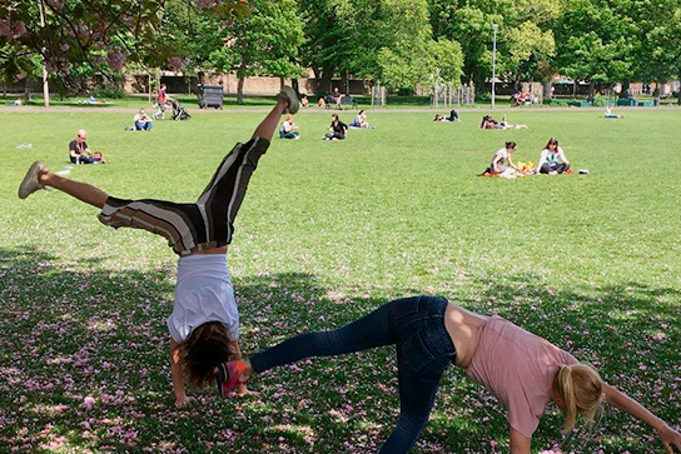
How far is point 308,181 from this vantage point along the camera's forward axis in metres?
22.3

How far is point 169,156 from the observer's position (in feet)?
92.1

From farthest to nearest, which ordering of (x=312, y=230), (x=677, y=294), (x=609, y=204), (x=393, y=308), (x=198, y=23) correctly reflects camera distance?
(x=198, y=23)
(x=609, y=204)
(x=312, y=230)
(x=677, y=294)
(x=393, y=308)

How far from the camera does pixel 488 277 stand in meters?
12.1

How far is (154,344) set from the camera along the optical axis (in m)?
9.16

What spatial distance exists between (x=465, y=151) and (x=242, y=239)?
1766 centimetres

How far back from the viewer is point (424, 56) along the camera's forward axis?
2695 inches

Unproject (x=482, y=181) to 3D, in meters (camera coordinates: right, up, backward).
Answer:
(3.99, 1.26, -22.64)

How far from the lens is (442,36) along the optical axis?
77479 mm

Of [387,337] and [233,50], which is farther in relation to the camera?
[233,50]

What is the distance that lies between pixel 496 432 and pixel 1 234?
11.6 metres

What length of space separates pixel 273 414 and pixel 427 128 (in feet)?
126

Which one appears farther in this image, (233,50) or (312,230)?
(233,50)

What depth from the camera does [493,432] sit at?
682cm

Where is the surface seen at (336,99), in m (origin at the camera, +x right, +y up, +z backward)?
(-0.36, 11.86, -75.76)

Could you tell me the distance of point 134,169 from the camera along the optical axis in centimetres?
2475

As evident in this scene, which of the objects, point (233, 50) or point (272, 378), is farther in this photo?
point (233, 50)

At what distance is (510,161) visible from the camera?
24.4 m

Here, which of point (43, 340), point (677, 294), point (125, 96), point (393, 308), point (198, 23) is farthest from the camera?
point (125, 96)

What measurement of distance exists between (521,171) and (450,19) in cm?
5709

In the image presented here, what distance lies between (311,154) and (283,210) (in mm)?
11819

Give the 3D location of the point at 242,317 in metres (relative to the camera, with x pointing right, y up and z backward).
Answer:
(-1.23, -1.13, -10.23)

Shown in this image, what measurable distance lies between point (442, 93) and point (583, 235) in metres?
63.3
